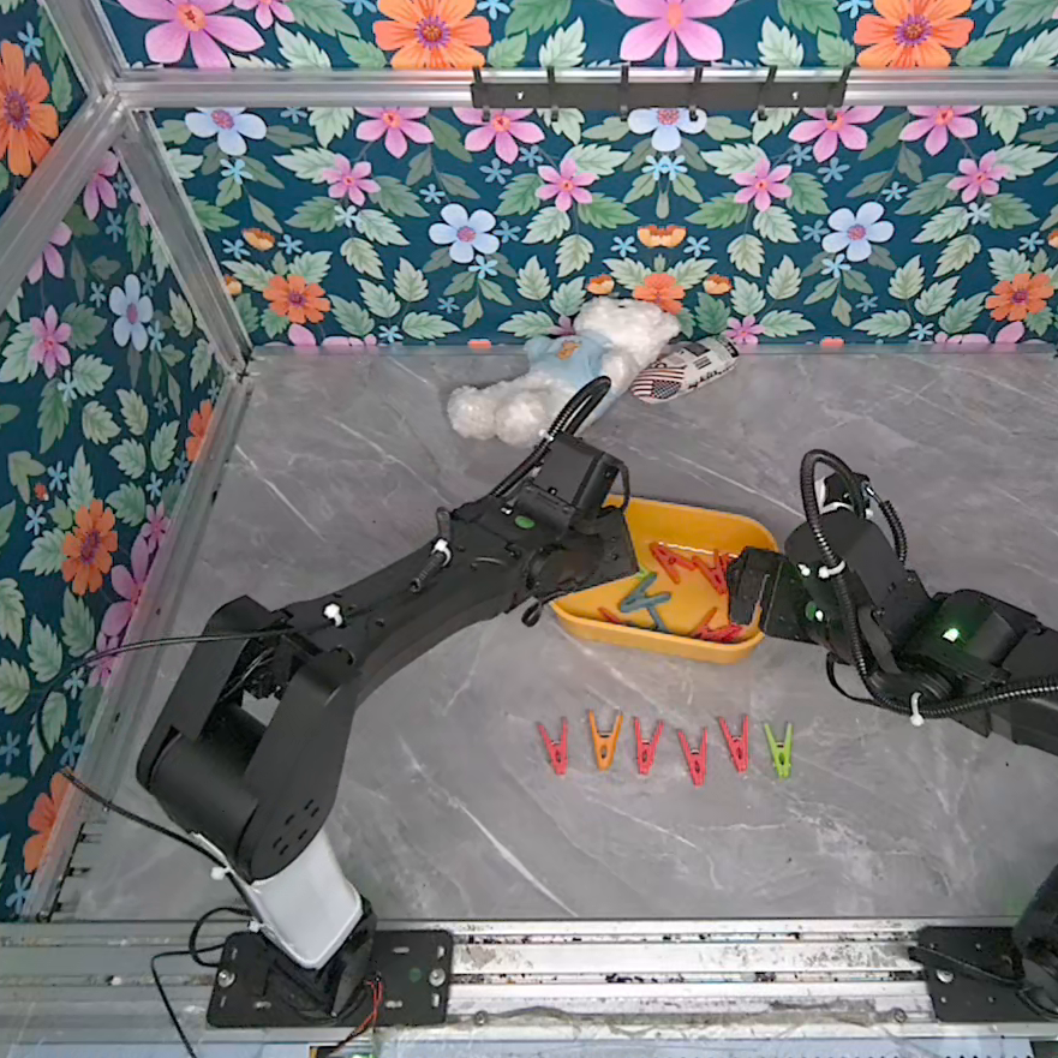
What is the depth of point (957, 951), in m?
0.760
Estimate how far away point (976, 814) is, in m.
0.845
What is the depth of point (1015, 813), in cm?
84.1
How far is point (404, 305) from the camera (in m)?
1.211
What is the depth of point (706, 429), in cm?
113.9
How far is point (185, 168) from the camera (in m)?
1.043
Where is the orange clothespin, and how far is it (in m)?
(604, 745), 0.872 m
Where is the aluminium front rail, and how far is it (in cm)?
(61, 980), 76.5 cm
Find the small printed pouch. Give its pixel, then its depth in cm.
(689, 362), 116.4 cm
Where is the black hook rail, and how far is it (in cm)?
(553, 96), 95.0 cm
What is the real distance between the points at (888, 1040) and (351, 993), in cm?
43.6
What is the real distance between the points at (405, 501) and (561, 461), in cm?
41.8
